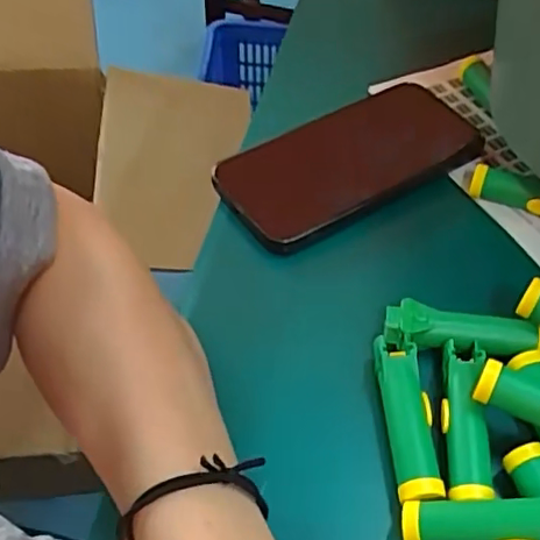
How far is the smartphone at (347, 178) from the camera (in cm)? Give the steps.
Edge pixels: (237, 217), (454, 109)
Actual size across the view ≈ 14.9 cm
Size in pixels = √((454 - 237)² + (217 - 109)²) = 242 px
Focal length ≈ 650 px
Distance from the camera = focal length · actual size / size in pixels = 650 · 14.9 / 242 = 40.0 cm
